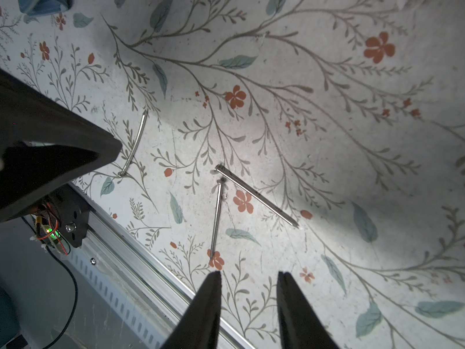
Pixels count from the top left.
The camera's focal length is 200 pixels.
**Is the thin grey metal nail seen at [146, 113] beyond where the jaws end up after a 8.8 centimetres advance along their pointing direction?
[A] Yes
[B] No**
A

**Compute the lateral displacement of the thin grey metal nail seen at [146, 113] from the center of the fingertips.
[A] 10 centimetres right
[B] 10 centimetres left**
B

